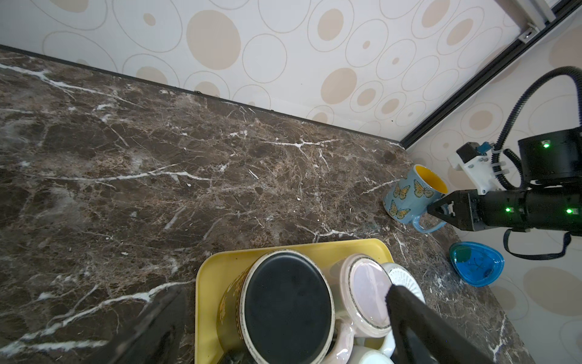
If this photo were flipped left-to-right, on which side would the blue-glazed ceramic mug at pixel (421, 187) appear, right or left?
Left.
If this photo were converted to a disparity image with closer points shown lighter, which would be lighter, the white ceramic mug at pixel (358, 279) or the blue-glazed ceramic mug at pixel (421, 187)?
The white ceramic mug.
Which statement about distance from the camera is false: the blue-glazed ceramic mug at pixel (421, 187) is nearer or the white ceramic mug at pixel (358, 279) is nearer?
The blue-glazed ceramic mug is nearer.
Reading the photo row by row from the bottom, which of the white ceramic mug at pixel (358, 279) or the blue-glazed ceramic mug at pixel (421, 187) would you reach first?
The white ceramic mug.
